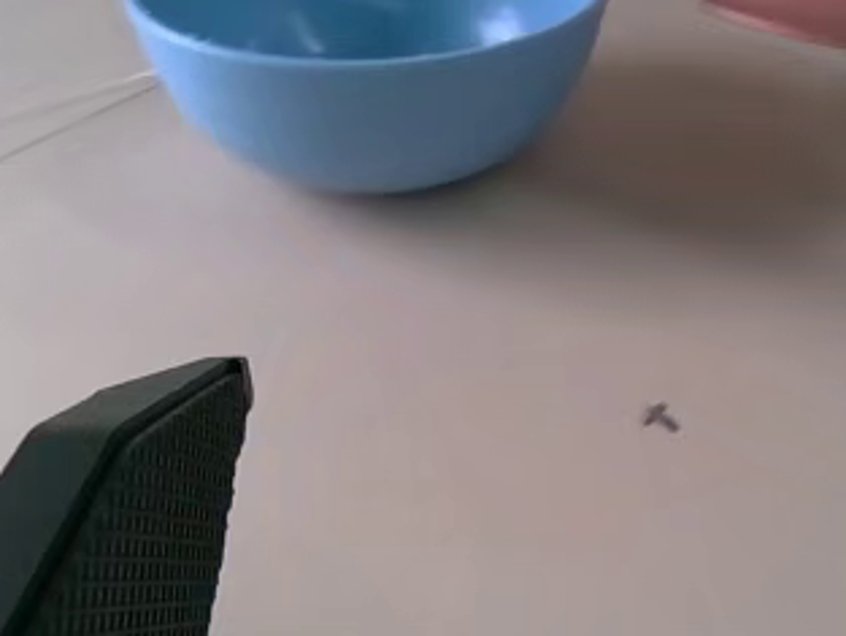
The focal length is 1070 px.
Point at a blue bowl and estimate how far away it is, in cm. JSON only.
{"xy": [379, 36], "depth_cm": 38.1}
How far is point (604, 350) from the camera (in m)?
0.262
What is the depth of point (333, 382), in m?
0.253
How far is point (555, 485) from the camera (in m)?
0.227
